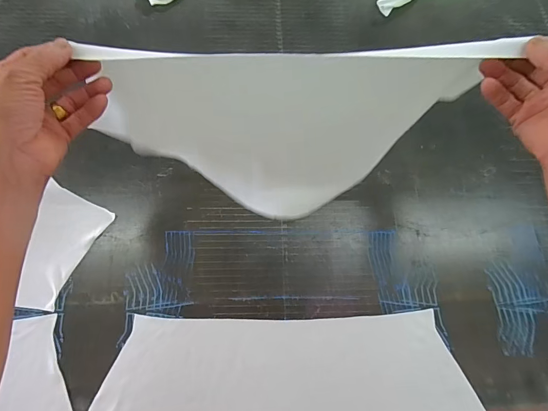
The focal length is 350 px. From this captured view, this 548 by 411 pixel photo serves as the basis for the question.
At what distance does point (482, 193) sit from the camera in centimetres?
54.0

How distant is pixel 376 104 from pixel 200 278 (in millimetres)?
329

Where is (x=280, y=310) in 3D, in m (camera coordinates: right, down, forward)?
(0.008, 0.142, 0.472)

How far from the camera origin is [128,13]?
628mm

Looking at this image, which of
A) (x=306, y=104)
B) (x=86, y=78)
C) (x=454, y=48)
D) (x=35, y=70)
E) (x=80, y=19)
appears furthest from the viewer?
(x=80, y=19)

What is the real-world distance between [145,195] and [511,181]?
1.802 feet

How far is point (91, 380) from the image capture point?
0.428 meters

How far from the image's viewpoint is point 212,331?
1.491 feet

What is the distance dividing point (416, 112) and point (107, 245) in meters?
0.454

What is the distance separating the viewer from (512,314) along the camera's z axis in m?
0.489

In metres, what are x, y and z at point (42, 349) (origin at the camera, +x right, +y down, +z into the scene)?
(-0.296, 0.183, 0.433)

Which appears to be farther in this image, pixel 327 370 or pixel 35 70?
pixel 327 370

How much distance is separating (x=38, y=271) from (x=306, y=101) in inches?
16.71

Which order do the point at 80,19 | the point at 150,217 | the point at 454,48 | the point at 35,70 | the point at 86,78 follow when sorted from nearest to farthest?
1. the point at 35,70
2. the point at 86,78
3. the point at 454,48
4. the point at 150,217
5. the point at 80,19

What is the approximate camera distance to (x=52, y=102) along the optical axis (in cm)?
31.9

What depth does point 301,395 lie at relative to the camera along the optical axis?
0.452 meters

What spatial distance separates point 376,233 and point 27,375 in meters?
0.496

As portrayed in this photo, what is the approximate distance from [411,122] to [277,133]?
0.568 feet

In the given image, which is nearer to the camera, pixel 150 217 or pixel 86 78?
pixel 86 78

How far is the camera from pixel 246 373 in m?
0.443

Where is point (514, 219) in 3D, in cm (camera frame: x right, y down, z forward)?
(35.1, 2.1, 52.1)

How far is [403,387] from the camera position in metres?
0.461

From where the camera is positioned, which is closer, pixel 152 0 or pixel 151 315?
pixel 151 315
